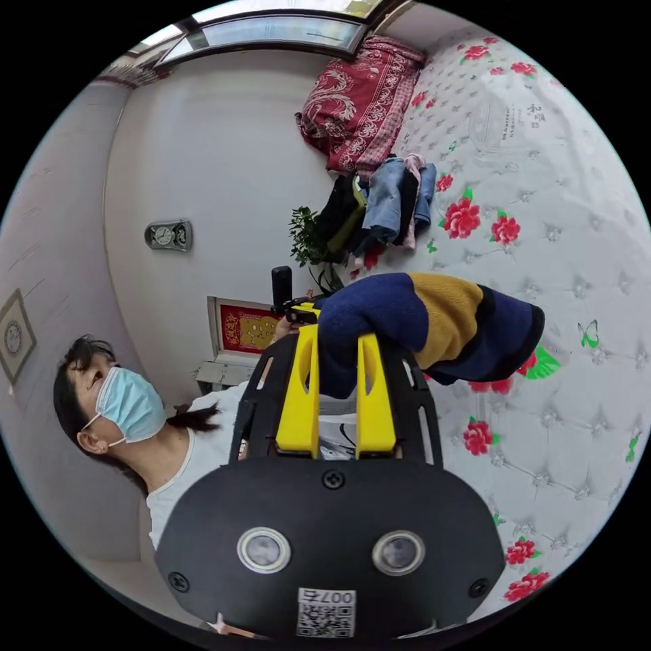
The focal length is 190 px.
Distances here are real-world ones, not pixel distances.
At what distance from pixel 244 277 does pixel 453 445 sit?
181.4 centimetres

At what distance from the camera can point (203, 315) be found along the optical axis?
1745 millimetres

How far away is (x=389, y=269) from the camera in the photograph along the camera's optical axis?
27.48 inches

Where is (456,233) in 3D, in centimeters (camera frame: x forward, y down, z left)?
(39.4, -26.4, -33.9)

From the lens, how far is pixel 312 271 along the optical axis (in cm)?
153.1

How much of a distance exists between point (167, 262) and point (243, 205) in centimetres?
91.2

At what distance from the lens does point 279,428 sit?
0.212 feet

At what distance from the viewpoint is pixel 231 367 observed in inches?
86.70

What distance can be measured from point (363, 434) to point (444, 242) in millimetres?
564

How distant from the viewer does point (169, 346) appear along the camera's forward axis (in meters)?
1.877

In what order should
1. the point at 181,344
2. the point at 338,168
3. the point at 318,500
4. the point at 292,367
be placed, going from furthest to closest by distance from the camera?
the point at 181,344, the point at 338,168, the point at 292,367, the point at 318,500

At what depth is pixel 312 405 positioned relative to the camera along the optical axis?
0.238 feet

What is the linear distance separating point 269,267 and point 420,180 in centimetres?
141.1

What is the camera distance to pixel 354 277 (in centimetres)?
101.9

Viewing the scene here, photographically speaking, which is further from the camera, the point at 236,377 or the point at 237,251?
the point at 236,377

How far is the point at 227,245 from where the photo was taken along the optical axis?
1.397 metres

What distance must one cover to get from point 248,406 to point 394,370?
67 millimetres

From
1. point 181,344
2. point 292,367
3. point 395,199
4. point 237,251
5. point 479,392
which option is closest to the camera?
point 292,367

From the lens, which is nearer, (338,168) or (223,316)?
(338,168)

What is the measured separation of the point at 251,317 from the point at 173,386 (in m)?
1.787

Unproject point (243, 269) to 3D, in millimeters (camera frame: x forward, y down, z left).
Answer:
(1556, -577, 756)

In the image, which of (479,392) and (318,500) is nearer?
(318,500)

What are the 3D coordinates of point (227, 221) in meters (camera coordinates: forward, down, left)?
(1.276, -0.918, 0.816)
